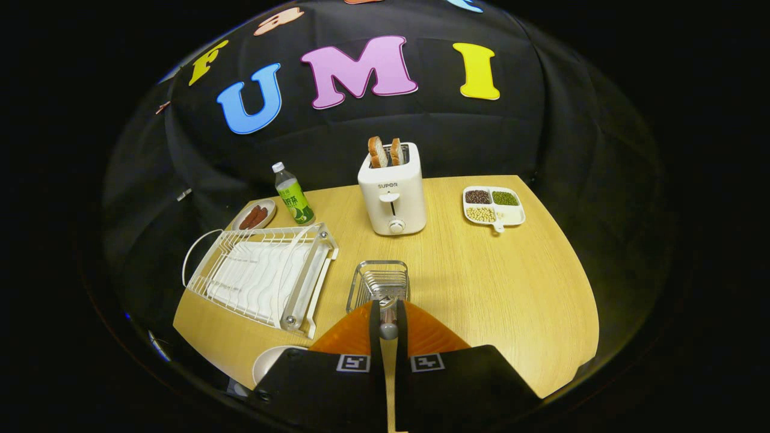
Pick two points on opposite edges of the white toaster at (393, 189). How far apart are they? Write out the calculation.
Actual size ≈ 11.2 cm
Edges: (362, 193), (422, 186)
Size in pixels = sqrt((422 - 362)^2 + (193 - 186)^2) = 60 px
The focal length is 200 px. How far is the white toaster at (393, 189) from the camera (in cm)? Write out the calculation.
Distance = focal length * actual size / size in pixels = 200 * 11.2 / 60 = 37.3 cm
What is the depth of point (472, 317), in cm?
25.3
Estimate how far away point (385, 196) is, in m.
0.347
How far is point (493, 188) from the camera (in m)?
0.483
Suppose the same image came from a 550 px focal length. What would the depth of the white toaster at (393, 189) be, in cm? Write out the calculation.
Distance = focal length * actual size / size in pixels = 550 * 11.2 / 60 = 102.7 cm
